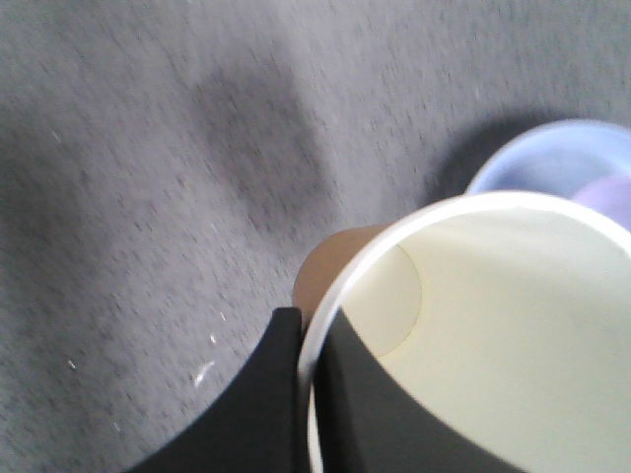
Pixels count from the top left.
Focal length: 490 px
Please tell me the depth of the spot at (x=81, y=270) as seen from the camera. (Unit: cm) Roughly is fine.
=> 30 cm
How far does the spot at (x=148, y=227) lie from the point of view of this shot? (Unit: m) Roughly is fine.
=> 0.31 m
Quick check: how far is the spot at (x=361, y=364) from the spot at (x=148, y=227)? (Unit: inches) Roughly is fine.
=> 10 in
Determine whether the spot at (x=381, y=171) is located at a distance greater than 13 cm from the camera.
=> yes
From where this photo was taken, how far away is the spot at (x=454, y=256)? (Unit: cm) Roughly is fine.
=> 16 cm
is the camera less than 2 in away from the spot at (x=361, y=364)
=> no
